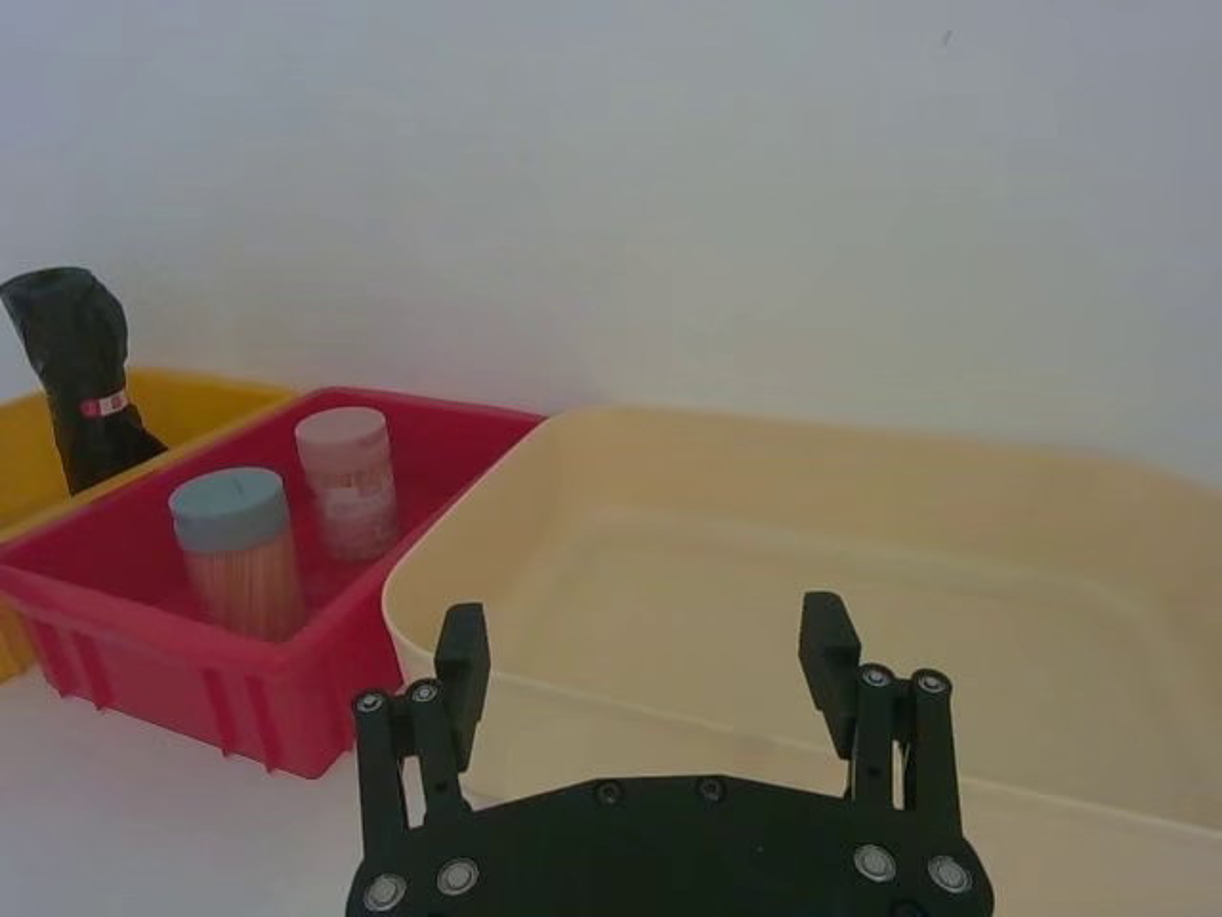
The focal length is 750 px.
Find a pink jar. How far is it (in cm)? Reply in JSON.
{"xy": [340, 440], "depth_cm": 40.6}
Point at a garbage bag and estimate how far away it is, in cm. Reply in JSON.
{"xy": [69, 319], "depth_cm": 40.2}
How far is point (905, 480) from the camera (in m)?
0.428
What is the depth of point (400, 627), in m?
0.286
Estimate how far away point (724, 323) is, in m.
0.433
